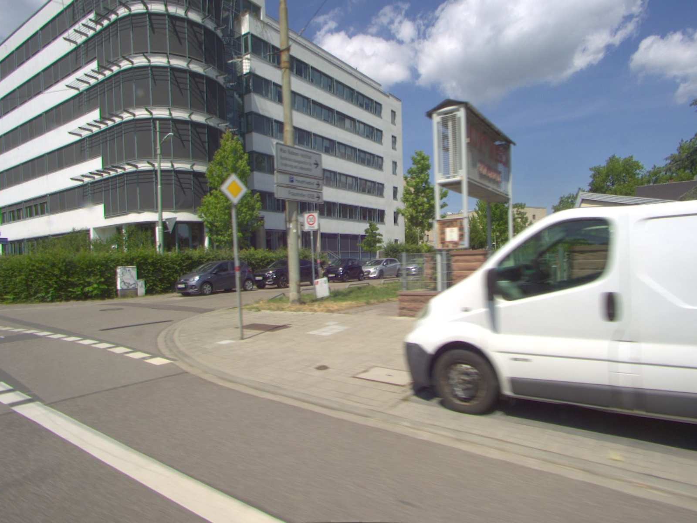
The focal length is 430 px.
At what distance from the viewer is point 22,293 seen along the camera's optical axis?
58.2 feet

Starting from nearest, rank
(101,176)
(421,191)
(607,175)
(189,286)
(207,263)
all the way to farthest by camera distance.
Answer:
(189,286) < (421,191) < (207,263) < (101,176) < (607,175)

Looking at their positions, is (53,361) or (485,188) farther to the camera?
(485,188)

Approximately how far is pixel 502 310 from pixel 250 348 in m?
4.75

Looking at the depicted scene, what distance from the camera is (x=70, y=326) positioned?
10.6 meters

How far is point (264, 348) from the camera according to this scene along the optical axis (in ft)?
24.5

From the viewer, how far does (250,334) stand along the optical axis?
871cm

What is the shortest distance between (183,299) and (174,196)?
11.8 meters

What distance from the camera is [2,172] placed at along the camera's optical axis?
40.2 meters

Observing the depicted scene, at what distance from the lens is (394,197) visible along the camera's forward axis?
54232mm

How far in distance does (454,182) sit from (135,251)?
1851cm

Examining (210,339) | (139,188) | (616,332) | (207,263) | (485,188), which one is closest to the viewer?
(616,332)

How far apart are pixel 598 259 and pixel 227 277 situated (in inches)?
708

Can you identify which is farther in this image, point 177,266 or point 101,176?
point 101,176

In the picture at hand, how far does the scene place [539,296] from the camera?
12.5 feet

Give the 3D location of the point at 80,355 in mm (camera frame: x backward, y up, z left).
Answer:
(-7233, -1533, 4509)

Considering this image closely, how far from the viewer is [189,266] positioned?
21.5m

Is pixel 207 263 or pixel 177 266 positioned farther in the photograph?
pixel 207 263

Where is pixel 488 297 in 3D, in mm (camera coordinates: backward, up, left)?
(-4099, -332, -1348)

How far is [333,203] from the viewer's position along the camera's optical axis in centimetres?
4396

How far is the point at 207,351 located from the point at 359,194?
41.7m

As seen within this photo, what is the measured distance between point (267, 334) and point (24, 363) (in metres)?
3.97

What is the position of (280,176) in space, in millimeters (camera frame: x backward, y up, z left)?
(-12039, 2287, 1895)
